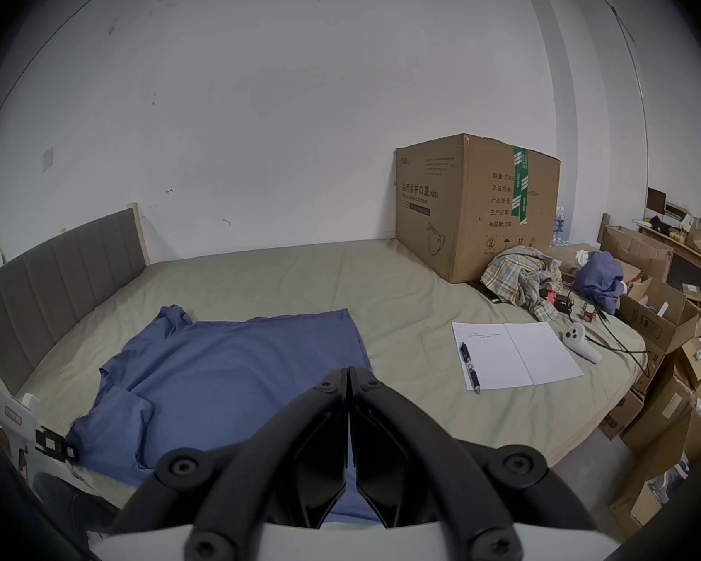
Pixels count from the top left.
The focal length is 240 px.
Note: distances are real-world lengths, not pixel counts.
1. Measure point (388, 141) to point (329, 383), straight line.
The distance is about 125.3 cm.
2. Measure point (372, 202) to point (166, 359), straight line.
The distance is about 113.1 cm.
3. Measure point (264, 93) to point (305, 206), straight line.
The distance is about 64.4 cm.
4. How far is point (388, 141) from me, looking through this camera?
Looks like 106.7 cm.
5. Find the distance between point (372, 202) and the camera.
I'd estimate 120.7 cm.
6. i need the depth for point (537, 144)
I'd estimate 110.3 cm.
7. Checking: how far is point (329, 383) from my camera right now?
Estimated at 9.2 cm.
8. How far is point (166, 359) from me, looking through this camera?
42.3 cm or so.
